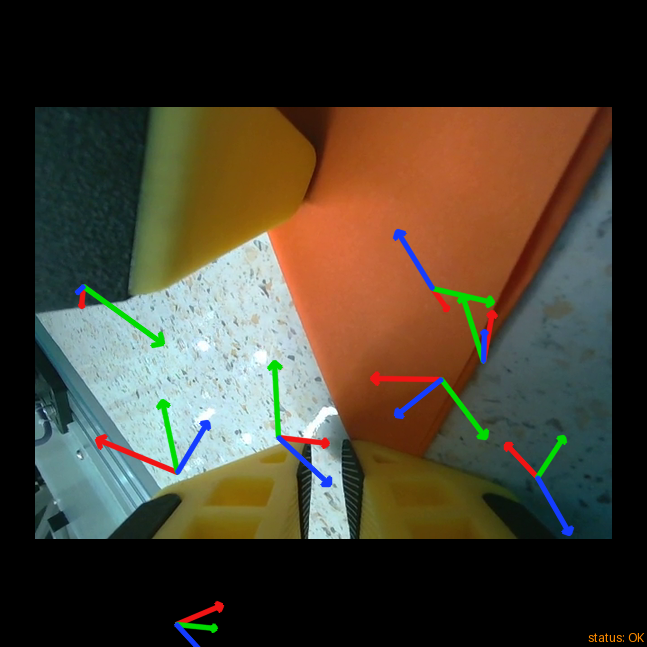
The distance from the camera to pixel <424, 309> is 0.07 m.
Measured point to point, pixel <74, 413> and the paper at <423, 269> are 0.37 m apart.
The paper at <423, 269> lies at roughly 0.06 m from the camera.
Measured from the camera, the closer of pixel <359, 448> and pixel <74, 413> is pixel <359, 448>.
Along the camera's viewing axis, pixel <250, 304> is 0.10 m out.
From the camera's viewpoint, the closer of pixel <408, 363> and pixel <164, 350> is pixel <408, 363>.
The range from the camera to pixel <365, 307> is 0.07 m.
